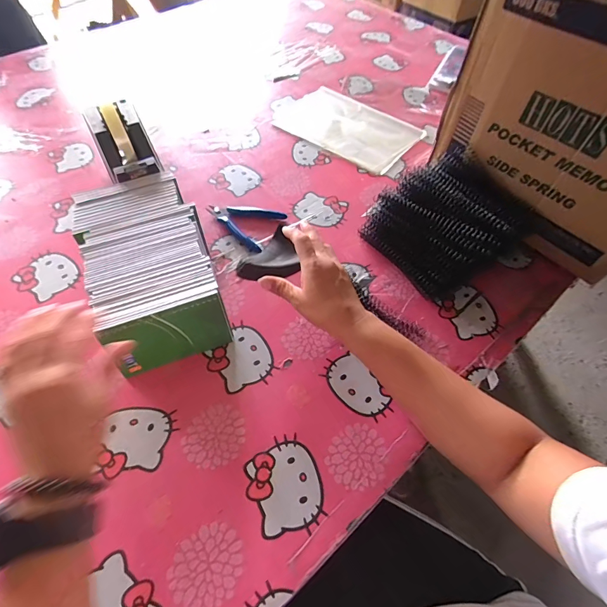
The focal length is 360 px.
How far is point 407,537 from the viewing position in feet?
1.69

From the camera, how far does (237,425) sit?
0.40 metres

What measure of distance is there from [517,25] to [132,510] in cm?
65.8

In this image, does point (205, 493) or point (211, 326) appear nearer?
point (205, 493)

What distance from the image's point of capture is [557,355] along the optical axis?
1.39m

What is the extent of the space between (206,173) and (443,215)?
0.40 meters

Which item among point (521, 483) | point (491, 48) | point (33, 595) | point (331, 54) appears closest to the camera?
point (33, 595)

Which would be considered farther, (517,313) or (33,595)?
(517,313)

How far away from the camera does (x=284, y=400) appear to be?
41.3 cm

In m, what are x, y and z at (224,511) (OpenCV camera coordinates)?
(-0.078, 0.204, 0.352)

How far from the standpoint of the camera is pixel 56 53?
84.5cm

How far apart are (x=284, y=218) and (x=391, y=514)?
47.4cm

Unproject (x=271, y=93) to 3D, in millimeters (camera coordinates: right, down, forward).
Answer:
(-69, -450, 768)

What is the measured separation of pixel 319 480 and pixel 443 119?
1.726 ft

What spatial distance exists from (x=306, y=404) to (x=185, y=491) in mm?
151

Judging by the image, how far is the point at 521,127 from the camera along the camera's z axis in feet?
1.49

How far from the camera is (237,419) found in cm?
40.0

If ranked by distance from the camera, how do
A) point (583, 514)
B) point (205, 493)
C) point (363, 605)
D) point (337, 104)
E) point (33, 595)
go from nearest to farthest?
1. point (33, 595)
2. point (583, 514)
3. point (205, 493)
4. point (363, 605)
5. point (337, 104)

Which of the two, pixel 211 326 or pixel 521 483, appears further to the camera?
pixel 211 326

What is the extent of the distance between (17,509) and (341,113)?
0.76 m

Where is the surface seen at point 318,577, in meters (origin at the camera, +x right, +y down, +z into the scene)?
(0.021, 0.395, 0.516)

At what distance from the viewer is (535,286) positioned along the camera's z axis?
0.51m

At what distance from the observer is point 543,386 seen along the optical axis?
51.80 inches
